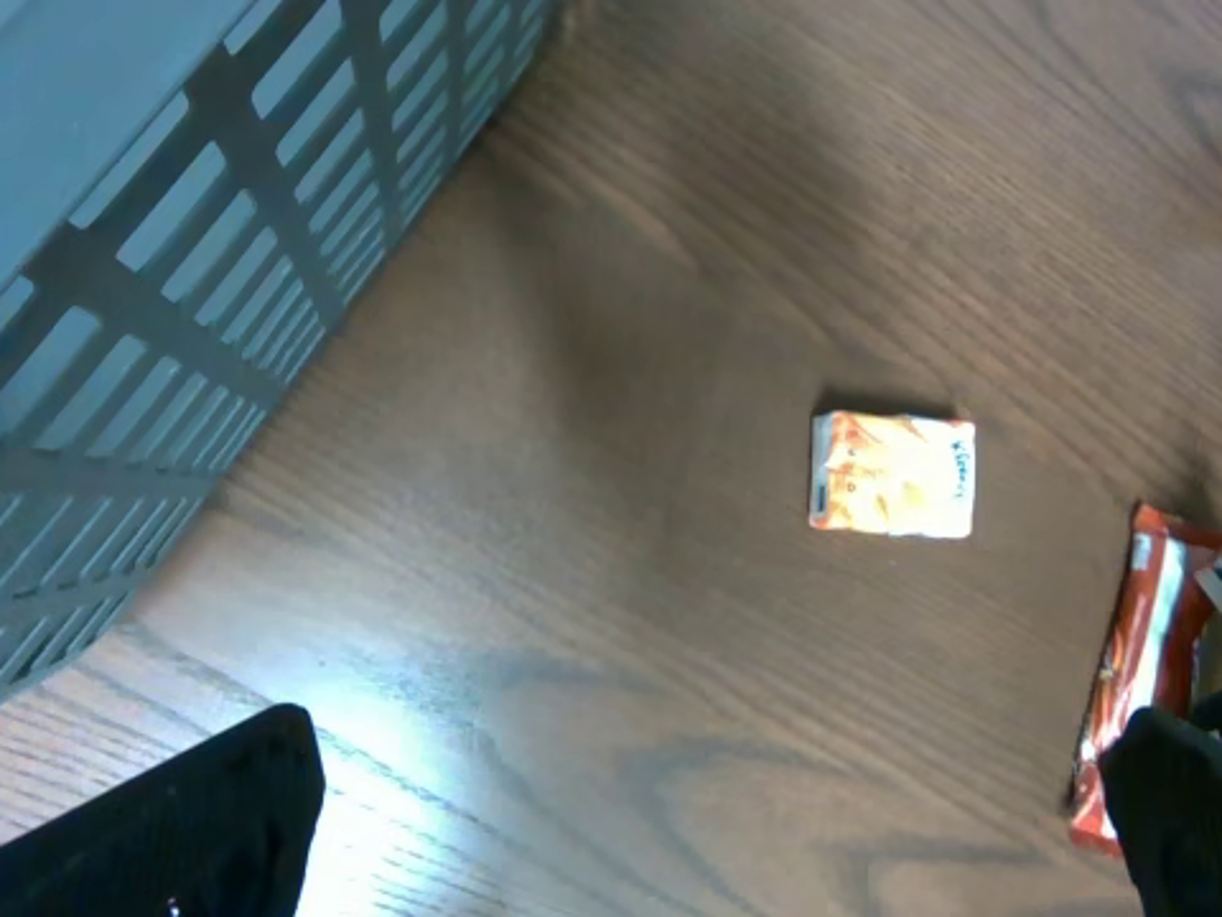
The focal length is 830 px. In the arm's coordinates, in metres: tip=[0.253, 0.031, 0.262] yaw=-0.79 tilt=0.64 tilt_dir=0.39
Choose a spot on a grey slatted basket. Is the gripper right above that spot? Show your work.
Grey slatted basket: at (85, 393)
Where the gripper would land: (532, 617)
Gap right in the image: about -0.106 m
Gap up in the image: about 0.056 m
Image right, in the arm's axes = (cos(yaw), sin(yaw)) = (cos(-0.79), sin(-0.79)) = (0.704, -0.710)
Image up, in the arm's axes = (-sin(yaw), cos(yaw)) = (0.710, 0.704)
Move = gap right * image right + gap up * image up = -0.106 * (0.704, -0.710) + 0.056 * (0.710, 0.704) = (-0.035, 0.115) m
Goal = tip + move = (0.253, 0.031) + (-0.035, 0.115) = (0.218, 0.146) m
Length of the move = sqrt((-0.035)^2 + 0.115^2) = 0.120 m
Lined up (within 0.02 m)? 0.120 >= 0.02, so no
